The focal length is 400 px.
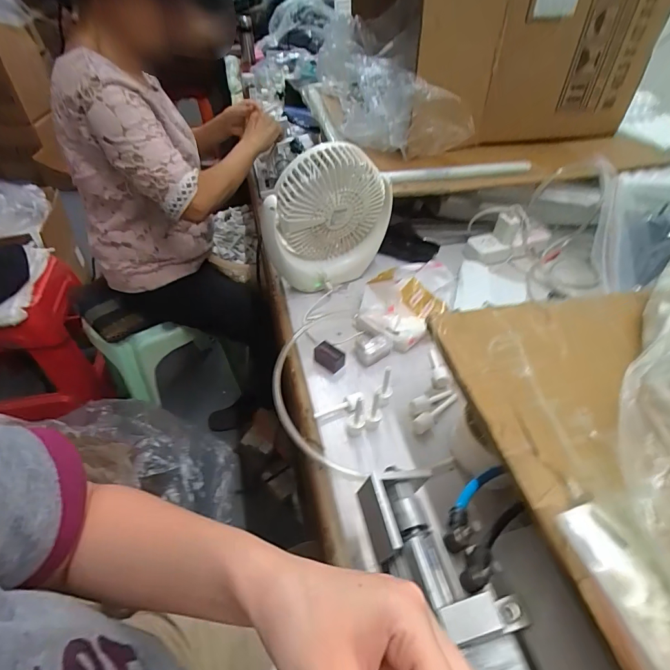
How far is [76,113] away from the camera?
66.5 centimetres

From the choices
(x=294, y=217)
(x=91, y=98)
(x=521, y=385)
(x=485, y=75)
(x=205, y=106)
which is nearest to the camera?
(x=521, y=385)

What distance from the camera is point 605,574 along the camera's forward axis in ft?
0.756

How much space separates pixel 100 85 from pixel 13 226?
2.727ft

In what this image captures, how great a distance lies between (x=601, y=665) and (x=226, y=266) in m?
0.928

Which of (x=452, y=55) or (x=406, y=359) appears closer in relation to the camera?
(x=406, y=359)

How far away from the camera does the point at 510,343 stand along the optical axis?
1.247 feet

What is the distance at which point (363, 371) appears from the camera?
0.545m

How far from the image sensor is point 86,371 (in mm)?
1166

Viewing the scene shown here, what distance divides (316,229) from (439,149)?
0.323 metres

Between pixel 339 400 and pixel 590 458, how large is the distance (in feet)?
0.892

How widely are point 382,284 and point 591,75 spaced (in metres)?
0.583

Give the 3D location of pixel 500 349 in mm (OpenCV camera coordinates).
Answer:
(156, 14, 377)

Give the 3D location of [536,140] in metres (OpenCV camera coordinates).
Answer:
(0.406, -0.392, 0.805)

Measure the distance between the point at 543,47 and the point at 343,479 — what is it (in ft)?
2.567

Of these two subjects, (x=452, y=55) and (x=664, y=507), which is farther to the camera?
(x=452, y=55)

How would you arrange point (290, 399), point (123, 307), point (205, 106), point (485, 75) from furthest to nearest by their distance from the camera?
point (205, 106) → point (123, 307) → point (485, 75) → point (290, 399)

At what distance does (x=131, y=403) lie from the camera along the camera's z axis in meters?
0.873

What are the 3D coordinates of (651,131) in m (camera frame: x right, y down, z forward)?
(0.756, -0.486, 0.956)

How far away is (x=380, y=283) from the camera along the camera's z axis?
0.585 meters

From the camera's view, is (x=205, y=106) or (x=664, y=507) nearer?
(x=664, y=507)

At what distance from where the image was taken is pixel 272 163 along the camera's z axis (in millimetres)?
816

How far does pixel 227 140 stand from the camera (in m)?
1.022
